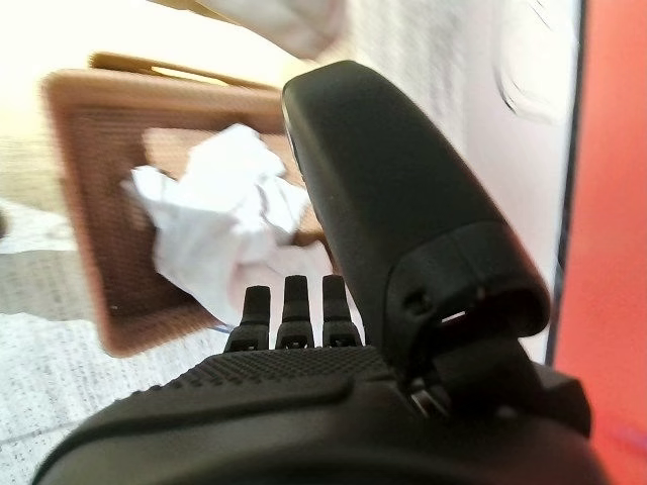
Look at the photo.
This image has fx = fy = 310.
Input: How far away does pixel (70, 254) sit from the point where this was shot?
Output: Looks like 556 mm.
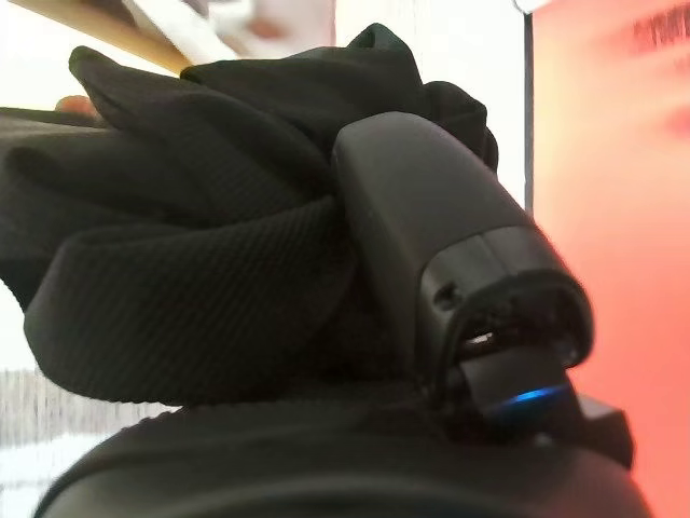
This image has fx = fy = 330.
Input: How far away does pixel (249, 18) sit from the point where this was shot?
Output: Looks like 465 mm.
